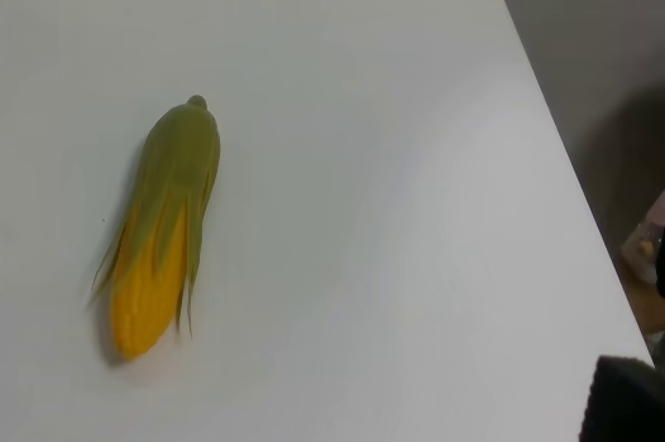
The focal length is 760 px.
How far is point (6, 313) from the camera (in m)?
0.430
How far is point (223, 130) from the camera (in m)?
0.540
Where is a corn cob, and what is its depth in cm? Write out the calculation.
Position in the image: (163, 225)
Edge pixels: (121, 221), (202, 236)
Apparent size = √((202 − 121)² + (236 − 221)²) = 82 px
True size ≈ 4.8 cm
Distance = focal length × true size ÷ apparent size = 760 × 4.8 ÷ 82 = 44.5 cm
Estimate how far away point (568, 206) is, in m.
0.513
